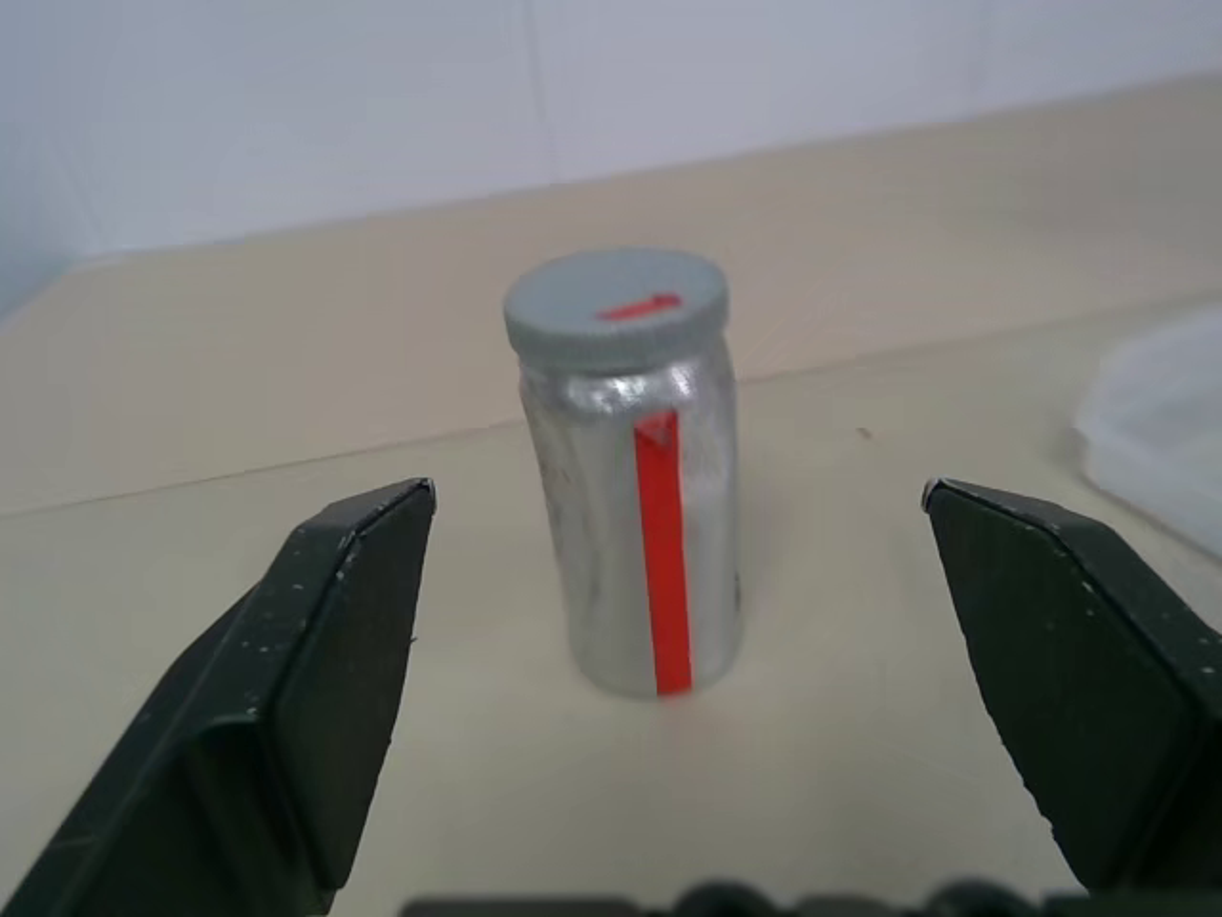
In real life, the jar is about 115 millimeters long.
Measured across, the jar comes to 47 millimeters.
